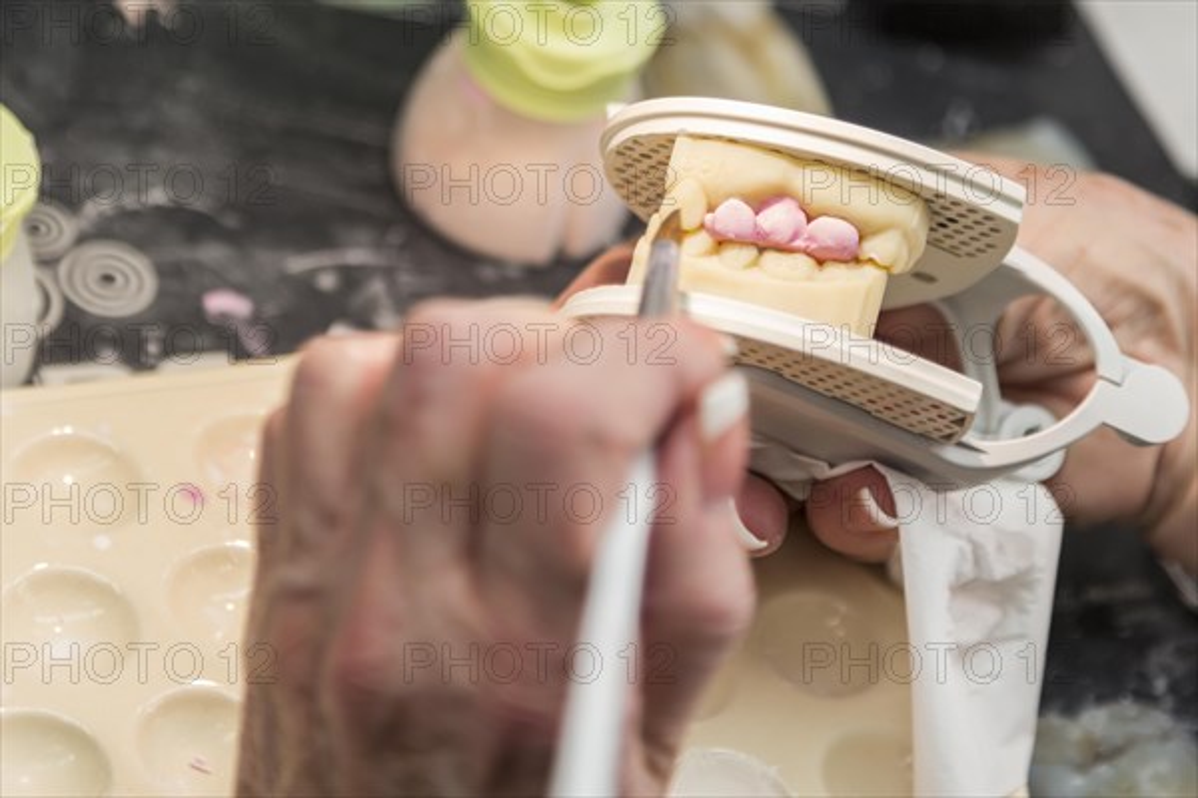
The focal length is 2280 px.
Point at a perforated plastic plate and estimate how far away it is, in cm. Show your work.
Pixel: (833, 142)
Endpoints: (613, 118), (1017, 230)
Size in the image = √((1017 - 613)² + (230 - 118)²) = 419 px
Physical size ≈ 8.6 cm
Depth = focal length · physical size / size in the image = 2280 · 8.6 / 419 = 46.8 cm
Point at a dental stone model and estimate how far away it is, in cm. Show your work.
Pixel: (789, 232)
Endpoints: (665, 204), (917, 260)
Size in the image = √((917 - 665)² + (260 - 204)²) = 258 px
Physical size ≈ 5.3 cm
Depth = focal length · physical size / size in the image = 2280 · 5.3 / 258 = 46.8 cm
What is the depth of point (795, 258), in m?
0.465
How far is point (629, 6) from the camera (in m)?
0.592
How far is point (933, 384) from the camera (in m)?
0.463
